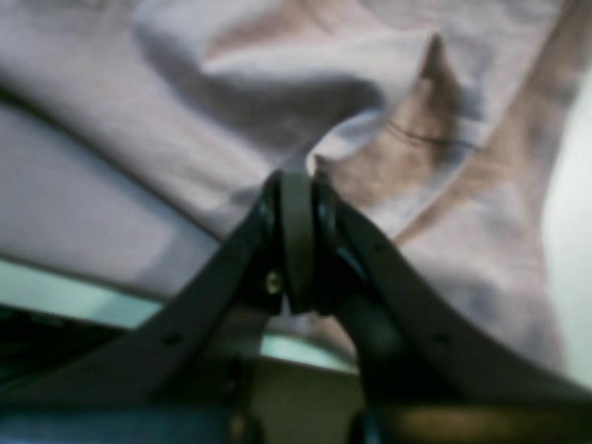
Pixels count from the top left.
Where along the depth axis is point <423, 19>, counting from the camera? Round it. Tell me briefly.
Its depth is about 0.13 m.
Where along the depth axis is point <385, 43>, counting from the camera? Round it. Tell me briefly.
Its depth is about 0.13 m.
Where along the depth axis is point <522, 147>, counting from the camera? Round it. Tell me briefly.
Its depth is about 0.12 m.
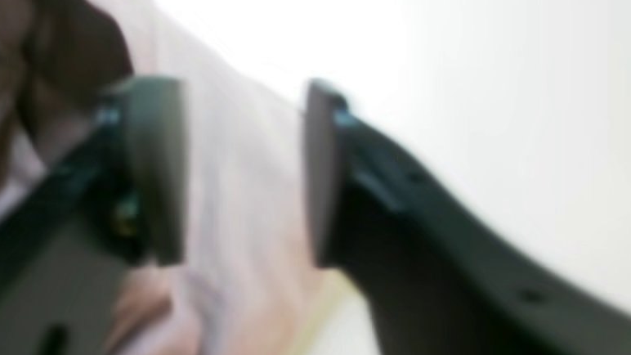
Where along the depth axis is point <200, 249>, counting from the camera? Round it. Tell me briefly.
Its depth is about 0.20 m.
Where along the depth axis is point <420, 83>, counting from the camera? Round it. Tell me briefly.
Its depth is about 0.24 m.
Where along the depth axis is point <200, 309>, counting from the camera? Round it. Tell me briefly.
Its depth is about 0.19 m.
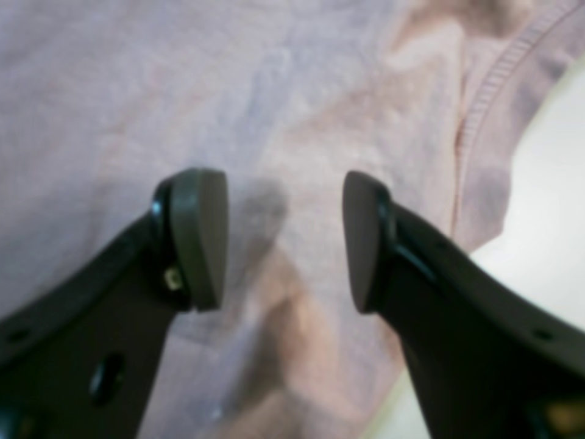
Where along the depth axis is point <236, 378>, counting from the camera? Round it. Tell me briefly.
Its depth is about 0.15 m.
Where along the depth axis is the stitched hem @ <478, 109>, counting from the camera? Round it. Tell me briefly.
Its depth is about 0.16 m.
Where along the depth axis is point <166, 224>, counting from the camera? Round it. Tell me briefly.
Its depth is about 0.08 m.
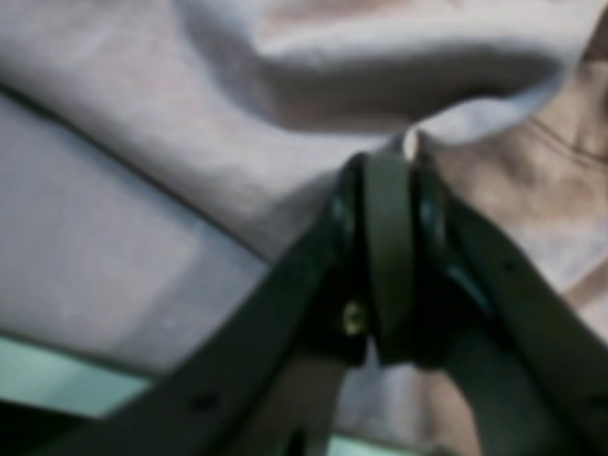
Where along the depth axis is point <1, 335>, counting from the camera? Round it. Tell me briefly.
Its depth is about 0.15 m.
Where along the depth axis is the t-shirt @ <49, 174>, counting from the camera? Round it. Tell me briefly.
Its depth is about 0.14 m.
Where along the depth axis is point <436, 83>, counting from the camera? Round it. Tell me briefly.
Its depth is about 0.12 m.
